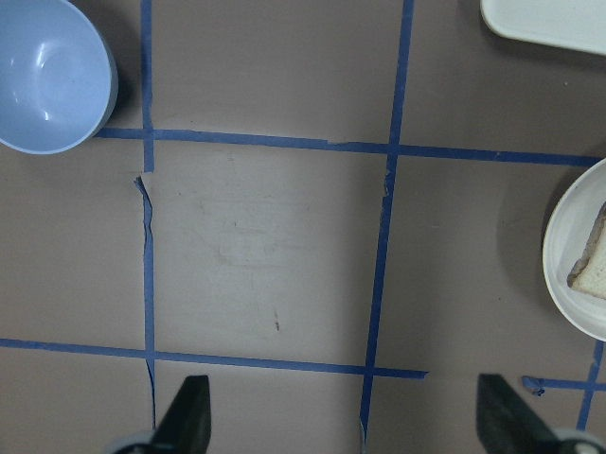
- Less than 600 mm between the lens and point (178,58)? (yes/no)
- yes
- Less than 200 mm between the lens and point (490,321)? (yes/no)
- no
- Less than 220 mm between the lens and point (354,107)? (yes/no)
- no
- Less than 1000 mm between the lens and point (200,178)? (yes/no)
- yes
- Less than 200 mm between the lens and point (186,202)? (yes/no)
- no
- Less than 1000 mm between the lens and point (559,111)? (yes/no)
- yes
